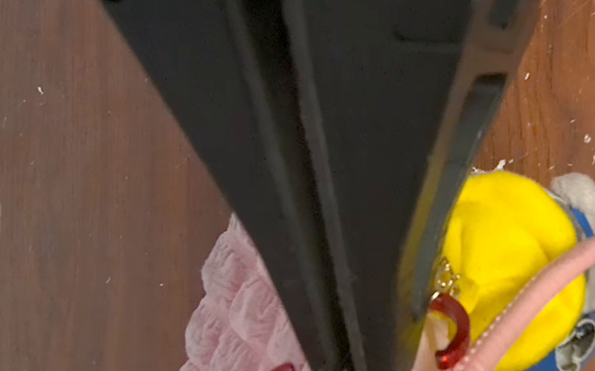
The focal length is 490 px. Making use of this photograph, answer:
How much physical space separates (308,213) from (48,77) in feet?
1.306

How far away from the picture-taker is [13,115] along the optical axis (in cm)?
44.1

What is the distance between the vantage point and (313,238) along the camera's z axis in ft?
0.239

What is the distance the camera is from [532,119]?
228 mm

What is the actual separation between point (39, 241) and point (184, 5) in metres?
0.385

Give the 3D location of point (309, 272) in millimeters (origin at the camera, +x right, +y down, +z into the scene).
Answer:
(3, 12, 74)

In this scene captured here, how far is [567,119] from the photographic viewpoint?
21.9 cm

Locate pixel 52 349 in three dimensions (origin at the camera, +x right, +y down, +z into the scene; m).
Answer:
(-0.159, 0.108, 0.392)

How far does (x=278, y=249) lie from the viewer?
75 millimetres

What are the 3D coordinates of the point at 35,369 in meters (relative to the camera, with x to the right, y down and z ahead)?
(-0.172, 0.122, 0.398)

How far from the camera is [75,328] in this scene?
1.252 ft

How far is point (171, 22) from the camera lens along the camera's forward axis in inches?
2.68

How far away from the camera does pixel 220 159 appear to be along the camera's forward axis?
0.242ft

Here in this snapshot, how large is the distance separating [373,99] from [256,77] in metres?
0.016

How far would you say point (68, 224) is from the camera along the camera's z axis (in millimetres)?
398
